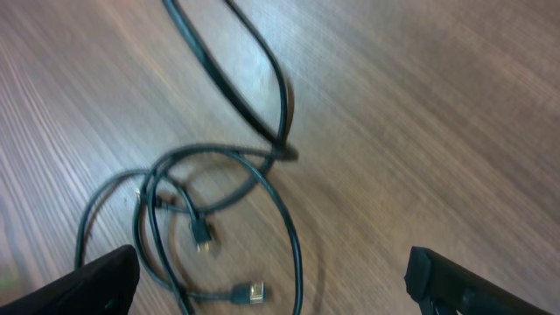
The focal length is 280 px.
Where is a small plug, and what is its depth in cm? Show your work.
Location: (248, 292)
Opposite edges: (230, 295), (265, 292)
Size in pixels = √((265 - 230)² + (295 - 292)²) = 35 px
Actual size ≈ 3.0 cm
Depth = focal length × actual size / size in pixels = 280 × 3.0 / 35 = 24.0 cm
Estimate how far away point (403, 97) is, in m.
0.219
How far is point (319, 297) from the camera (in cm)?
22.2
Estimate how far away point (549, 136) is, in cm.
19.1
